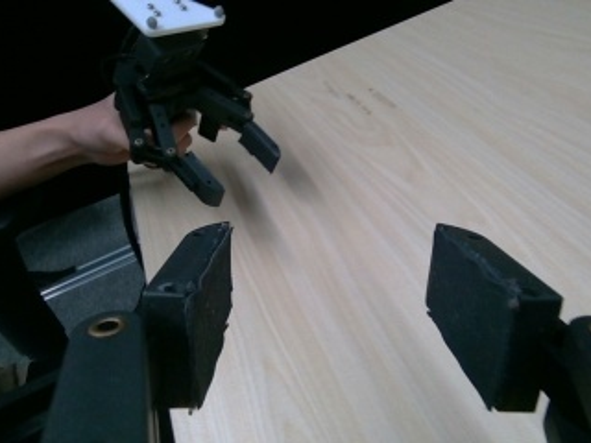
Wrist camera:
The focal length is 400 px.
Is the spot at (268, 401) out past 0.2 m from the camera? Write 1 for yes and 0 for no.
1

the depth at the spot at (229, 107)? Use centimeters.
Roughly 32.0 cm

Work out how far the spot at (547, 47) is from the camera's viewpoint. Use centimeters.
Roughly 42.7 cm

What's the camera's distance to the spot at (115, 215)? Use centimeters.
Roughly 140.9 cm

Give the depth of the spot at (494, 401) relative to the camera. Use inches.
Roughly 2.9 in

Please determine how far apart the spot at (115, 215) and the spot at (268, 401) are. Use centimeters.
Roughly 132.3 cm

